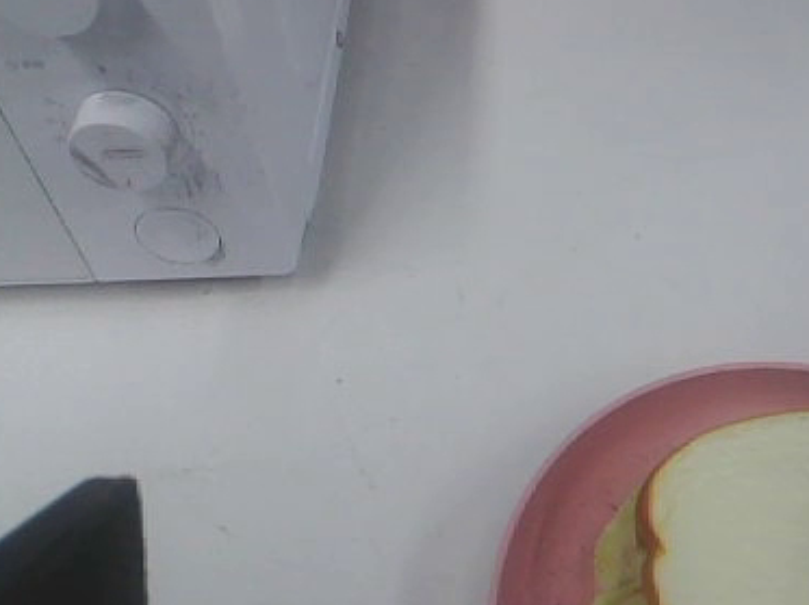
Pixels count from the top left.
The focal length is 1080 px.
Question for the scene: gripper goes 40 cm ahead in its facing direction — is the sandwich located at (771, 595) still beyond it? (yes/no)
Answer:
no
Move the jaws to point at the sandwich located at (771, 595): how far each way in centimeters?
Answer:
9.2 cm to the right, then 14.5 cm down
